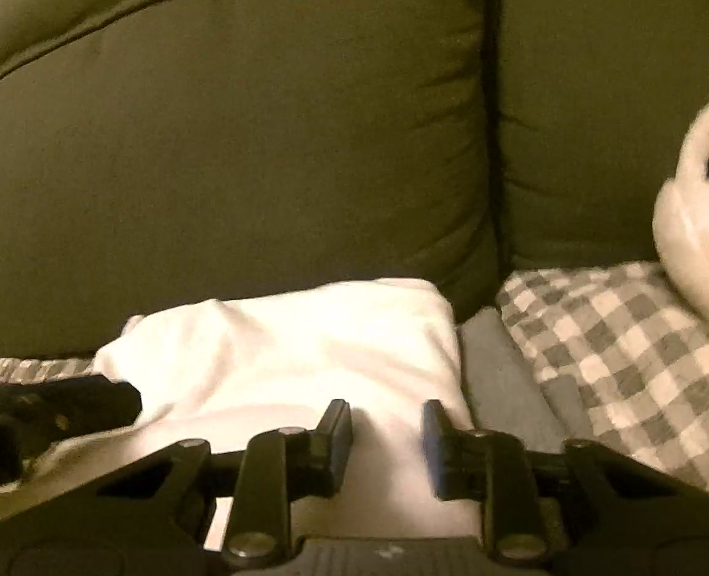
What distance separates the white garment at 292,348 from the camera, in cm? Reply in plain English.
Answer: 19.6 centimeters.
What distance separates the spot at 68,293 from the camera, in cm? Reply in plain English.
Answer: 30.3 centimeters.
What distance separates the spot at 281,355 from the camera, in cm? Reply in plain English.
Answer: 19.5 centimeters.
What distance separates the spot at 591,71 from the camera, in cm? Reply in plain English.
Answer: 27.4 centimeters.
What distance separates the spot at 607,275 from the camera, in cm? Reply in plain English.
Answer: 29.7 centimeters.
